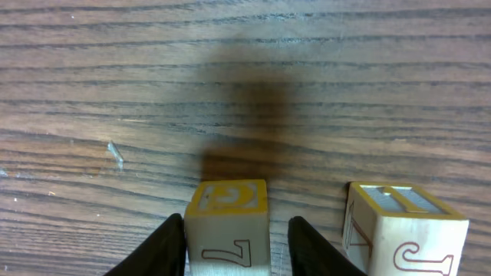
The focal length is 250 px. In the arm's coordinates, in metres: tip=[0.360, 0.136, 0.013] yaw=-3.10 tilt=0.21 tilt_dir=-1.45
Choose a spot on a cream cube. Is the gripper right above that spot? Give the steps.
Cream cube: at (404, 233)
Spot straight below the gripper: (242, 227)
Gap right in the picture ≈ 0.053 m
Gap up in the picture ≈ 0.006 m, after correcting for the viewing angle (in raw pixels, the point is below the landing spot)
Picture right, in the arm's axes = (cos(yaw), sin(yaw)) = (cos(-3.10), sin(-3.10)) = (-0.999, -0.042)
Picture up, in the arm's axes = (-sin(yaw), cos(yaw)) = (0.042, -0.999)
Move = gap right · picture right + gap up · picture up = 0.053 · (-0.999, -0.042) + 0.006 · (0.042, -0.999) = (-0.053, -0.008) m
Goal = tip + move = (0.360, 0.136) + (-0.053, -0.008) = (0.307, 0.128) m
Length of the move = √((-0.053)² + (-0.008)²) = 0.054 m
Lined up (within 0.02 m)? 0.054 ≥ 0.02, so no
